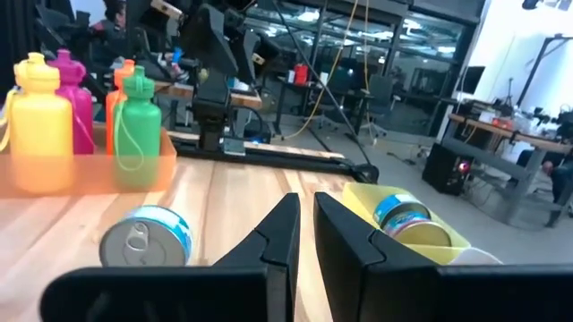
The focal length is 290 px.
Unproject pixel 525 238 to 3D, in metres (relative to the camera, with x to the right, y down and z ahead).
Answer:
(2.213, 0.729, 2.631)

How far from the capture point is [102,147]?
582mm

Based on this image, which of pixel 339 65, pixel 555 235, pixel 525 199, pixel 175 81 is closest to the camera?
pixel 175 81

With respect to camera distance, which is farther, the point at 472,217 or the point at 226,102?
the point at 472,217

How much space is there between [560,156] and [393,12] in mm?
2986

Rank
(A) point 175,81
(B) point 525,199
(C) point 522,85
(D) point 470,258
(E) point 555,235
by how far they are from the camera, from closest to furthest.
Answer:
(D) point 470,258
(A) point 175,81
(E) point 555,235
(B) point 525,199
(C) point 522,85

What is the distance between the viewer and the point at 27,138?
0.398 m

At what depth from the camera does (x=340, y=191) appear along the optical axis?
2.148 ft

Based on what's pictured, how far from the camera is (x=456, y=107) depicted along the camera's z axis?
3.509 meters

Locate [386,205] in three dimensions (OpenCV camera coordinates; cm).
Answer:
(16.0, 7.3, 45.6)

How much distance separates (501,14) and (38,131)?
571.2 centimetres

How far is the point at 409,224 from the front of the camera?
39.0 centimetres

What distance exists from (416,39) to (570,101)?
227.6cm

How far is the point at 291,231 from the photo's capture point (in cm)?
7.4

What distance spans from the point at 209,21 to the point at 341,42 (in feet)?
15.185

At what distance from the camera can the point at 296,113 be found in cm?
453.2

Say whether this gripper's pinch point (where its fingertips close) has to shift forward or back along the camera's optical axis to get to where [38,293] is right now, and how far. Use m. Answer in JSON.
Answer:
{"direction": "forward", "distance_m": 0.169}

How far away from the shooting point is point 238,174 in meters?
0.639

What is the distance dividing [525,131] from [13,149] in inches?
145.08

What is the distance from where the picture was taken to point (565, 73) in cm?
321.4

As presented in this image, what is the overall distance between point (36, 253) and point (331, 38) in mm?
4723

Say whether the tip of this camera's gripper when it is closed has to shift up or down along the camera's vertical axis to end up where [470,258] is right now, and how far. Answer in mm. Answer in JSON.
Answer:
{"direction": "down", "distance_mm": 103}

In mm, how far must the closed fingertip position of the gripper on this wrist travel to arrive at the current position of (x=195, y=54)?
274

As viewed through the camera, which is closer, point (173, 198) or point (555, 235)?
point (173, 198)

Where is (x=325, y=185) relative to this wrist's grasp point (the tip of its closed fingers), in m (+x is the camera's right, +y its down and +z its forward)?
(0.084, 0.043, 0.564)

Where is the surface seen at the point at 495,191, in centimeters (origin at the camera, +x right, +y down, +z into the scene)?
(231.9, 36.3, 316.1)
